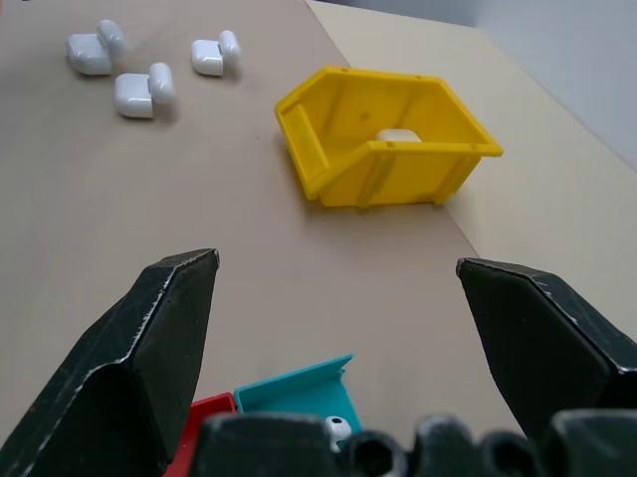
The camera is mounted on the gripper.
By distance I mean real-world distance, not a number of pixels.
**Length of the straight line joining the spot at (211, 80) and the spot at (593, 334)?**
about 42cm

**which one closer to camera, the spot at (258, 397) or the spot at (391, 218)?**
the spot at (258, 397)

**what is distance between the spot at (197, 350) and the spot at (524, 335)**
about 7cm

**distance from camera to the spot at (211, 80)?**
about 41cm

